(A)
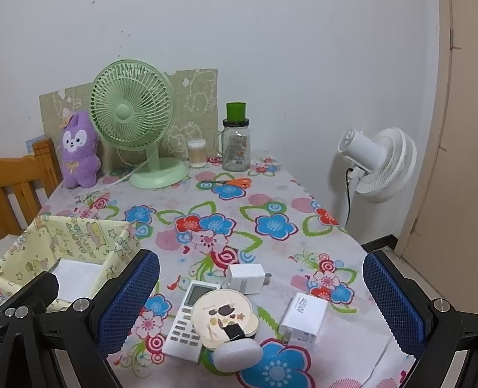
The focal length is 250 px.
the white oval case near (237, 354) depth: 21 centimetres
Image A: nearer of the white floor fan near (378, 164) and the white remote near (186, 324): the white remote
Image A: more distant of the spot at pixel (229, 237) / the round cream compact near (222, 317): the spot at pixel (229, 237)
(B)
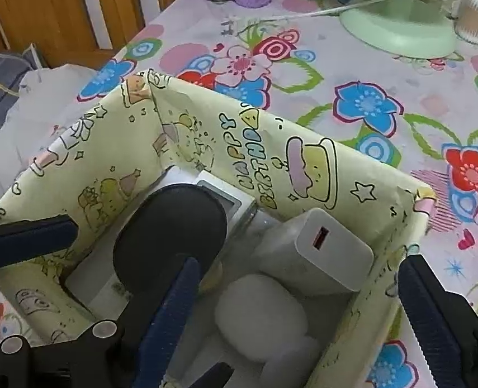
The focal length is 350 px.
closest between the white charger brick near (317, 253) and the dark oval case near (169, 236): the white charger brick
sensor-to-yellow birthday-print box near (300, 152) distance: 18 centimetres
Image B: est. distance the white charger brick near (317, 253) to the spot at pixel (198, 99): 11 centimetres
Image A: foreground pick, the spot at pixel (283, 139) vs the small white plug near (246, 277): the small white plug near (246, 277)
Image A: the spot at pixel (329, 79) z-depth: 75 centimetres
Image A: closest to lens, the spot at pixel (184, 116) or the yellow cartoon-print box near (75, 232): the yellow cartoon-print box near (75, 232)
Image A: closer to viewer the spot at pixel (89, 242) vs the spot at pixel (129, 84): the spot at pixel (89, 242)
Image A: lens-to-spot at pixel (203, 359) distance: 24 centimetres
